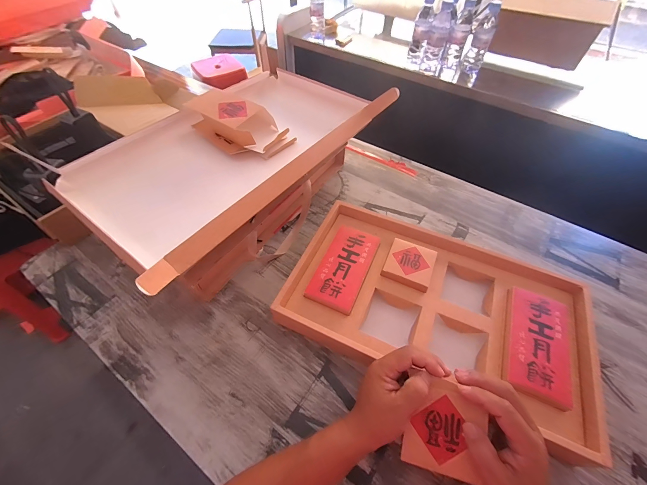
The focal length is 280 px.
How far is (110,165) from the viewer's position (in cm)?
52.7

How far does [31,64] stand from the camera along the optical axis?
0.978 metres

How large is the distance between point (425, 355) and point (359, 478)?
20.4 cm

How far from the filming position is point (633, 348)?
487mm

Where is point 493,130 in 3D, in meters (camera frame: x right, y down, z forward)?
(0.611, -0.401, 1.013)

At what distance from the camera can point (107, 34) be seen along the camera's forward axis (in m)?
1.194

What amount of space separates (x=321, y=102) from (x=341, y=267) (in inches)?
15.62

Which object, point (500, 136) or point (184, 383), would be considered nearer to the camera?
point (184, 383)

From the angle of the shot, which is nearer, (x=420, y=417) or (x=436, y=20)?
(x=420, y=417)

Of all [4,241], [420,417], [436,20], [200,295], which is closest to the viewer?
[420,417]

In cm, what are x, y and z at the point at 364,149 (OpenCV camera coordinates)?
(12.0, -27.4, 83.2)

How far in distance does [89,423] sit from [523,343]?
147.6cm

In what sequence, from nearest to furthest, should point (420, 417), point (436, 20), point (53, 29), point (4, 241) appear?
point (420, 417) → point (436, 20) → point (4, 241) → point (53, 29)

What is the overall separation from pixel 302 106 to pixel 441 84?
0.559m

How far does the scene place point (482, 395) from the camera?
0.974ft

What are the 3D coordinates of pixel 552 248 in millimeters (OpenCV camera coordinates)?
(504, 13, 621)

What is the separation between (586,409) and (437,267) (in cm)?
27.6

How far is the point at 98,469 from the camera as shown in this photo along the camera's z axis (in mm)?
972

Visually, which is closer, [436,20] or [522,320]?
[522,320]

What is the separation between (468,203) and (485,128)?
515 mm

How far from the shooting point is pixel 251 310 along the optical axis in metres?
0.522

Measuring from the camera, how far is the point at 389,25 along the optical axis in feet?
5.799

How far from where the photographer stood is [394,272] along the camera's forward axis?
51.5 cm
